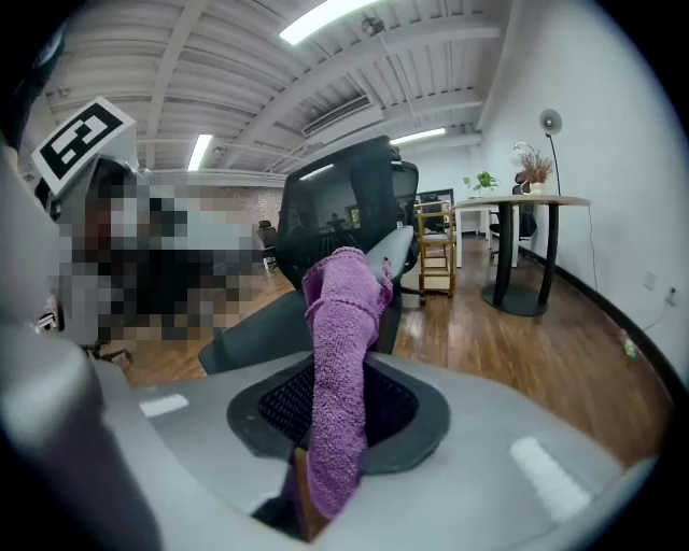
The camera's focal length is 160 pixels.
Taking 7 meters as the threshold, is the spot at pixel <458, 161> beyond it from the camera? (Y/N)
N.
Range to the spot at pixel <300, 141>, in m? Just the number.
3.2
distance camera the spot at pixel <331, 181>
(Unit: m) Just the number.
0.5
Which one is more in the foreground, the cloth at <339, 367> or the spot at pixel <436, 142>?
cloth at <339, 367>
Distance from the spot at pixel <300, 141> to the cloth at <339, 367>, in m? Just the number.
4.6
